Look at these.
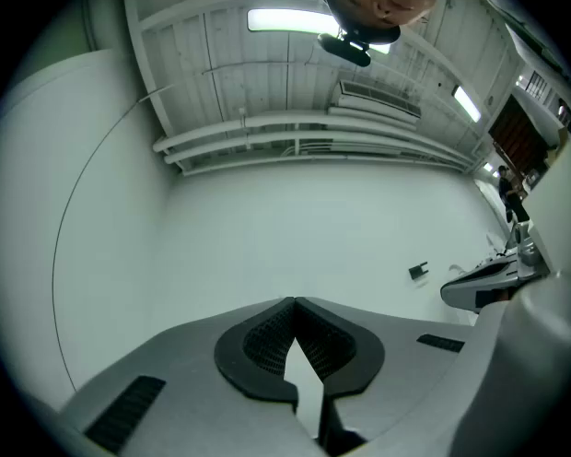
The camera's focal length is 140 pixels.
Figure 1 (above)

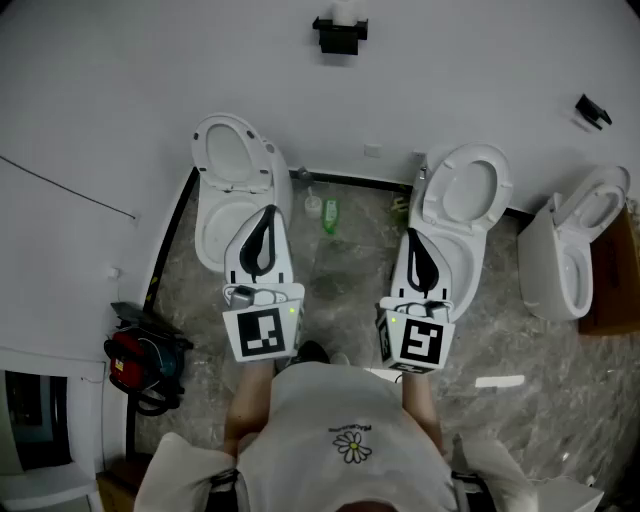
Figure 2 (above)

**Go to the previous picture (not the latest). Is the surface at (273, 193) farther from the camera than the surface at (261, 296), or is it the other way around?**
The surface at (273, 193).

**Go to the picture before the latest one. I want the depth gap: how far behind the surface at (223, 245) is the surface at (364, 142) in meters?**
Roughly 0.32 metres.

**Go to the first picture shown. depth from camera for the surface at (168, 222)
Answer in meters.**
Roughly 1.04 metres.

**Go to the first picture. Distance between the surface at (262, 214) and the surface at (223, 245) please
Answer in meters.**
Roughly 0.39 metres.

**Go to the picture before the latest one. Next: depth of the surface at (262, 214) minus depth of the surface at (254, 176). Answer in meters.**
Roughly -0.21 metres.

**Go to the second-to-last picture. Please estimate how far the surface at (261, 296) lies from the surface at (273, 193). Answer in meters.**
Roughly 0.84 metres.

